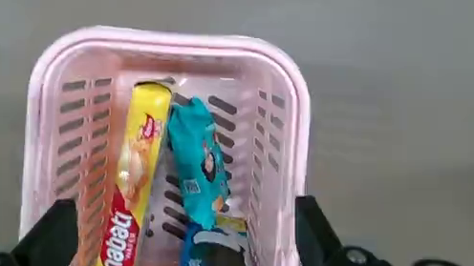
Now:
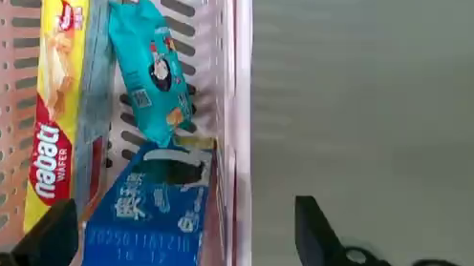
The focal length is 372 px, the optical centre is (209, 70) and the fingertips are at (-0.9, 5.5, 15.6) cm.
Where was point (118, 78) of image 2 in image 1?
[167, 162]
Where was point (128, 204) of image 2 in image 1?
out of view
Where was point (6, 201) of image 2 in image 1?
out of view
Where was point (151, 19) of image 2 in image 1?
[202, 118]
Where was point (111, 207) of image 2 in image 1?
out of view
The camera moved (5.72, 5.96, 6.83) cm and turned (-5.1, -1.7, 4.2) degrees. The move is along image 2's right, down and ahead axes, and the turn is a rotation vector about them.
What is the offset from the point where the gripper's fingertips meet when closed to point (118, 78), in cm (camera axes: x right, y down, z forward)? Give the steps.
Match in image 1: (167, 162)
Lens distortion: small
With the camera's turn undone = (167, 162) rotated by (5.1, 1.7, -4.2) degrees = (184, 130)
Shift in x = 184 − 118 = 66 px
Pixels from centre = 184 − 209 = -25 px
Depth = (focal length × move right − pixels from centre × move ahead) ÷ shift = (372 × 5.72 − (-25) × 6.83) ÷ 66 = (2127.84 − (-170.75)) ÷ 66 = 2298.59 ÷ 66 = 34.8 cm
Right of the camera = (x − centre x) × depth ÷ focal length = (118 − 209) × 34.8 ÷ 372 = -8.5 cm
Down from the camera = (y − centre y) × depth ÷ focal length = (78 − 70) × 34.8 ÷ 372 = 0.7 cm
Offset = (right, down, depth) − fingertips = (-8.5, 0.7, 34.8) − (-0.9, 5.5, 15.6) = (-7.6, -4.8, 19.2) cm
Between the fingers? no
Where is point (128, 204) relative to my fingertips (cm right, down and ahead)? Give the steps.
Match in image 1: out of view, so can't triangulate
Depth by eye ≈ 20.4 cm
Right of the camera = (x − centre x) × depth ÷ focal length = (128 − 209) × 20.4 ÷ 372 = -4.4 cm
Down from the camera = (y − centre y) × depth ÷ focal length = (204 − 70) × 20.4 ÷ 372 = 7.3 cm
Offset = (right, down, depth) − fingertips = (-4.4, 7.3, 20.4) − (-0.9, 5.5, 15.6) = (-3.5, 1.8, 4.8) cm
Between the fingers? no
